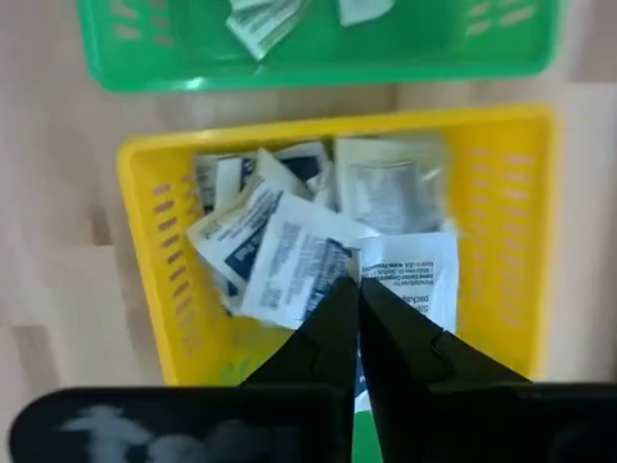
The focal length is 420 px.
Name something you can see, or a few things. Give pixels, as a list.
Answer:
- white printed sachet [415,278]

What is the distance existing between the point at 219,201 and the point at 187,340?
6.0 centimetres

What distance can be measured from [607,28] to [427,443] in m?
0.20

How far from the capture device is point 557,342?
0.742 ft

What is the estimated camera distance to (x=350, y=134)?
153 millimetres

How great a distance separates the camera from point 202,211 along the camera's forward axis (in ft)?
0.61

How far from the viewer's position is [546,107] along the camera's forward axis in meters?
0.14

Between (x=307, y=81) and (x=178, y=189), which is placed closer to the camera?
(x=307, y=81)

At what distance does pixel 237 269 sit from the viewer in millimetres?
176

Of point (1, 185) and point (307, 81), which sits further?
point (1, 185)

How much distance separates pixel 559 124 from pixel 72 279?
0.23 metres

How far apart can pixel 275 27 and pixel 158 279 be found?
0.11 m

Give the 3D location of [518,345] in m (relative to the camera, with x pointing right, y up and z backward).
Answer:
(0.088, -0.048, -0.171)

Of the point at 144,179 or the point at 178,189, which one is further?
the point at 178,189

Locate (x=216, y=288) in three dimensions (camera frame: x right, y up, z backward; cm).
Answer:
(-4.3, -2.7, -19.9)

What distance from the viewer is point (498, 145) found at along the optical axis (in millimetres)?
166

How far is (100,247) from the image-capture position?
0.21m

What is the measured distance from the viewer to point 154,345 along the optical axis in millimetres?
230
